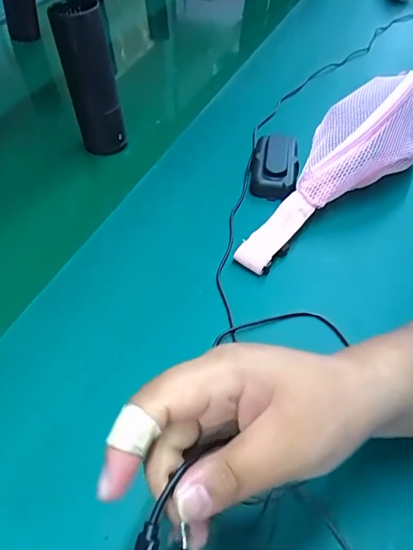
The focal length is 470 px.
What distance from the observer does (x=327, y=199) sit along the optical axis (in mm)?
484

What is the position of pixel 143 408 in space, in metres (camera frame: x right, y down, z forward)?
(-0.025, 0.053, 0.188)

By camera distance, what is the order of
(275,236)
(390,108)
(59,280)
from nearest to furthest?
(275,236) < (390,108) < (59,280)

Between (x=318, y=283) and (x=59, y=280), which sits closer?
(x=318, y=283)

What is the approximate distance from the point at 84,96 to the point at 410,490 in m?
0.495

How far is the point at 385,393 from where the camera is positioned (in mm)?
230

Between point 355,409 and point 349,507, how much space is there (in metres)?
0.130

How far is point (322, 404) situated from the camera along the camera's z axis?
0.210 m

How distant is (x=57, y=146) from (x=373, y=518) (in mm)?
895

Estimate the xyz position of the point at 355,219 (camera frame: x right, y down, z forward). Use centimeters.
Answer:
(16.2, -6.0, 51.4)

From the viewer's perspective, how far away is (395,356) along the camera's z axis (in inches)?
10.01

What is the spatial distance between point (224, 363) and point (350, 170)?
1.121 ft

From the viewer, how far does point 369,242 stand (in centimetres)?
54.0

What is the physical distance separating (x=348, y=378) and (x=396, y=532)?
0.483 ft

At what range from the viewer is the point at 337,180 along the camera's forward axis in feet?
1.584

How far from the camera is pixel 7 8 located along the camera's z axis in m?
0.811

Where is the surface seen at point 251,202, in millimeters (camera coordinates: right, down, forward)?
(49, -79, 516)

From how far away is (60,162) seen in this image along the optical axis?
0.998 metres

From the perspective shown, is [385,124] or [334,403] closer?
[334,403]

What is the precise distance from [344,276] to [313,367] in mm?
324

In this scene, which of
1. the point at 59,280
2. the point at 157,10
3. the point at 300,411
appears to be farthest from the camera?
the point at 157,10

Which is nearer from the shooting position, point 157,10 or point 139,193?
point 139,193

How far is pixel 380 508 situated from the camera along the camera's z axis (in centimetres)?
31.1
